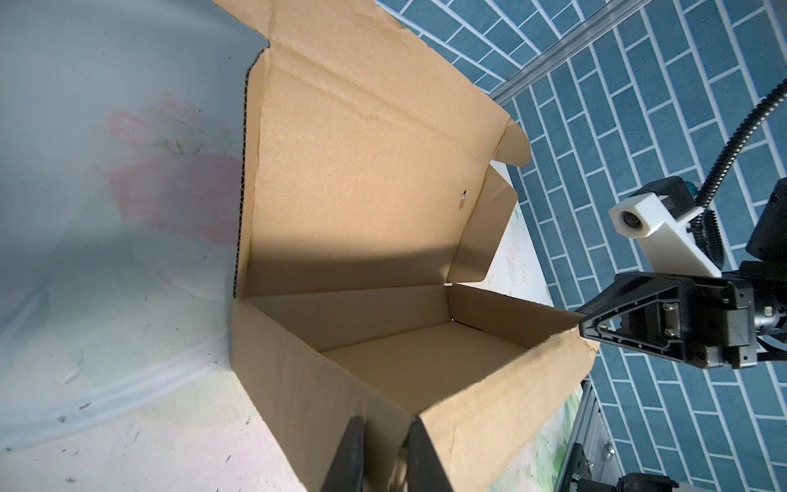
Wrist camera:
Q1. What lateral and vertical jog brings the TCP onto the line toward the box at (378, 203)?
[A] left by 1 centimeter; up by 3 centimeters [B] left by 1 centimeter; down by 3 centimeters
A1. [A]

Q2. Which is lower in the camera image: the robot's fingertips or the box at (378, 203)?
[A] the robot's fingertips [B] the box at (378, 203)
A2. [A]

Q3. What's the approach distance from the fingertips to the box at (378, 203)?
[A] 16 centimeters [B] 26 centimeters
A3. [A]

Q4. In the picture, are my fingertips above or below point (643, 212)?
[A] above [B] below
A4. [B]

